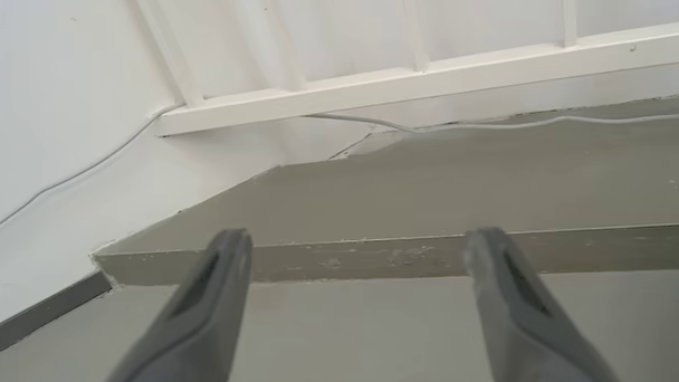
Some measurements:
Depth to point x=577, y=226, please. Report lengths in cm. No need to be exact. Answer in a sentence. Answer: That's 68cm.
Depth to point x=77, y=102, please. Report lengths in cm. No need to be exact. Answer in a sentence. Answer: That's 86cm.
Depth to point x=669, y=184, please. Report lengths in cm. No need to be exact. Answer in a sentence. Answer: That's 69cm.
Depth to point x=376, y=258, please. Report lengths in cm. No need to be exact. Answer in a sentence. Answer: That's 79cm.
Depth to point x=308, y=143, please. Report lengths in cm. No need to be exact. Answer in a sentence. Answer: That's 106cm.
